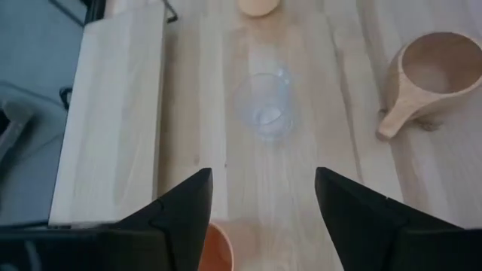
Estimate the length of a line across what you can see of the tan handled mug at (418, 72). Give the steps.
Real size ≈ 8.6 cm
Opposite edges: (405, 46), (438, 110)
Apparent size = √((438 - 405)² + (110 - 46)²) = 72 px
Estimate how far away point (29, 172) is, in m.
1.699
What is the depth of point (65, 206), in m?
0.391
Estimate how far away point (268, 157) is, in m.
0.367
